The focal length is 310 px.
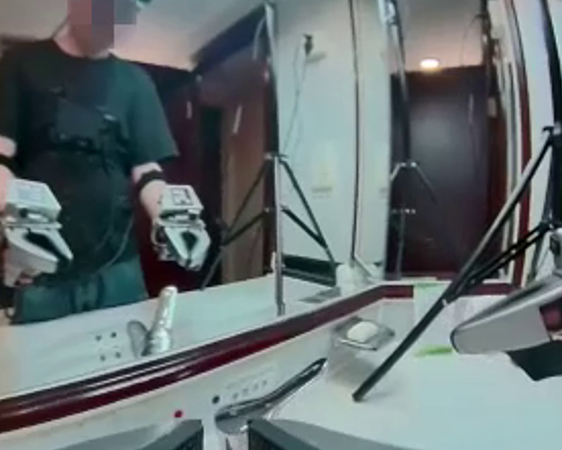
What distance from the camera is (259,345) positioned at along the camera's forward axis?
37.5 cm

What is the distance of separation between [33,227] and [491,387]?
83.0 centimetres

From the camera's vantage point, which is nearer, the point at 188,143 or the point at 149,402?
the point at 149,402

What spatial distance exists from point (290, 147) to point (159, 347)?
0.925 meters

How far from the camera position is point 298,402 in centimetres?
41.7

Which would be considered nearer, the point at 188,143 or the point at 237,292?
the point at 237,292

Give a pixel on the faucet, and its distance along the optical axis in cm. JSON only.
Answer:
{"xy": [263, 406], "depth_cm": 25.4}

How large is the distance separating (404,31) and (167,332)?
3.560 ft

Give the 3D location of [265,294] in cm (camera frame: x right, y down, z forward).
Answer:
(-4.5, 21.8, 95.0)

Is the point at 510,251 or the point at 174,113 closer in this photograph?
the point at 510,251

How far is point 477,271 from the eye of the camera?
1.372ft

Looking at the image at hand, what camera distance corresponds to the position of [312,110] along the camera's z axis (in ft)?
3.641

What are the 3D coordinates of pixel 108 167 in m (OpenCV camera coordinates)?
(-0.454, -0.165, 0.741)

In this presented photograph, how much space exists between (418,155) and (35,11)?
2.097 metres

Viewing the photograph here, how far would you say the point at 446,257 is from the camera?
0.862 m

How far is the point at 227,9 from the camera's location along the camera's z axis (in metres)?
1.623

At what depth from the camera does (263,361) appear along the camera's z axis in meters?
0.386

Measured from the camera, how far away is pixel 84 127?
687 millimetres
